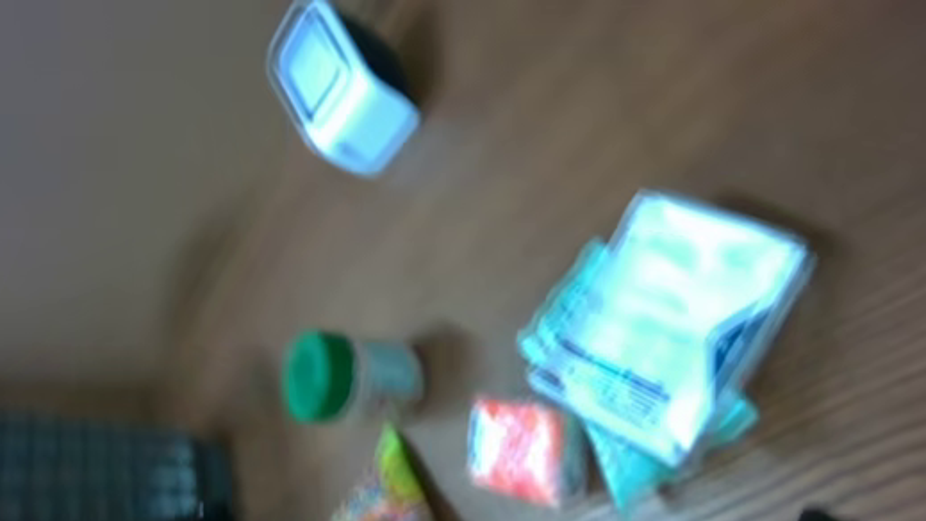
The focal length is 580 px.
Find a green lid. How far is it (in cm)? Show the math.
Pixel: (322, 354)
Endpoints: (319, 332), (319, 420)
Size in pixels = 420 - 332 = 88 px
Actual size ≈ 5.9 cm
Depth = focal length × actual size / size in pixels = 580 × 5.9 / 88 = 38.9 cm
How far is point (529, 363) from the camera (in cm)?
36.6
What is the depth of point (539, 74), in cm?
40.6
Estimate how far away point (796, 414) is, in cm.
24.9
